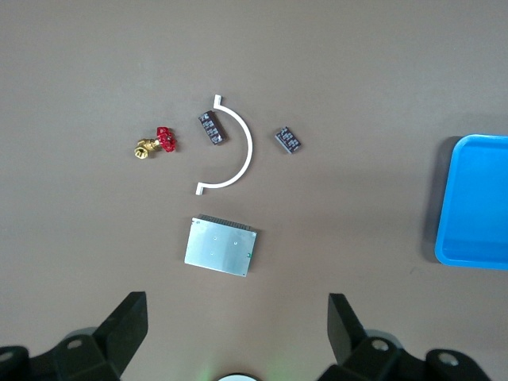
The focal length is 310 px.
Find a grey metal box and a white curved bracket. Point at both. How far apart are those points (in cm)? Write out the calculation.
Grey metal box: pixel (221, 244), depth ≈ 61.7 cm
White curved bracket: pixel (217, 106), depth ≈ 58.5 cm
Difference in the image plane ≈ 26.6 cm
Depth difference = 61.7 − 58.5 = 3.2 cm
Straight-line distance = √(difference in the image plane² + depth difference²) = √(26.6² + 3.2²) = 26.8 cm
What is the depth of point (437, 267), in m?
0.653
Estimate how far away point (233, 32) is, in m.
0.578
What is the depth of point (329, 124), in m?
0.605
